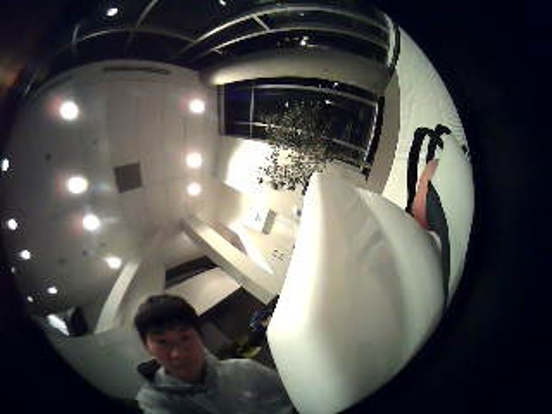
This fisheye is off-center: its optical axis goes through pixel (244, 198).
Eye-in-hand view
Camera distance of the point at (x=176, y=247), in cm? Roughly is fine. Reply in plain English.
The point at (x=176, y=247) has a depth from the camera of 420 cm.
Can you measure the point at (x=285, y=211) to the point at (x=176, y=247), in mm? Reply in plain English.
The straight-line distance between the point at (x=285, y=211) and the point at (x=176, y=247) is 3819 mm.
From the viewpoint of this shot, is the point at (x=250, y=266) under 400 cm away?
Yes
